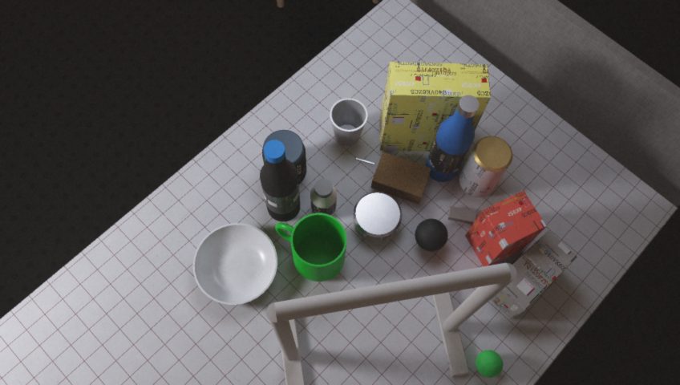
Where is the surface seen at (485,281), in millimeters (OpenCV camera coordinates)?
(162, 99, 680)

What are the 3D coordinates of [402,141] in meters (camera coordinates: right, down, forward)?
(0.114, -0.092, 1.107)

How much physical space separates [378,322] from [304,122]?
0.401 m

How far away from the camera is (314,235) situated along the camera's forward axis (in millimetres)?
1072

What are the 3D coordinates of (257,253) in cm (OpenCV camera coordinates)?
(-14.2, 10.6, 105.5)

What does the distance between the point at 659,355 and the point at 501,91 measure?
4.074 feet

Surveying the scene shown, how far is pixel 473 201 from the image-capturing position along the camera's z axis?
3.637ft

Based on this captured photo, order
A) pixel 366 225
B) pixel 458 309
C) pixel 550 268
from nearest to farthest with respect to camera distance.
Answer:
pixel 458 309 < pixel 550 268 < pixel 366 225

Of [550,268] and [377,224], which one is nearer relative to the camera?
[550,268]

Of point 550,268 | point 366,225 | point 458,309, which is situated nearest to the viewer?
point 458,309

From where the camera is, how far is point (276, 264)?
1.021 metres

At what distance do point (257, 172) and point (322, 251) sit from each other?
195mm

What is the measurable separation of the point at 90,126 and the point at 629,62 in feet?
5.922

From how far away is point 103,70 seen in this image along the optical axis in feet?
7.483

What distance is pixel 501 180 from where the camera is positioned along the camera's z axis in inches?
44.34

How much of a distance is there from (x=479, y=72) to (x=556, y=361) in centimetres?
127.3

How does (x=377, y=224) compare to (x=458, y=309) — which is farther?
(x=377, y=224)

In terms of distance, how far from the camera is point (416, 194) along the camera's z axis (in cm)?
107.3

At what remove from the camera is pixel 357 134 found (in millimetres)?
1096

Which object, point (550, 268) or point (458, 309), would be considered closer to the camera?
point (458, 309)

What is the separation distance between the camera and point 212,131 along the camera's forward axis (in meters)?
2.196

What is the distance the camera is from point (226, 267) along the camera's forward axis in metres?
1.046

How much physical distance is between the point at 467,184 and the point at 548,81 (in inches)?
12.34
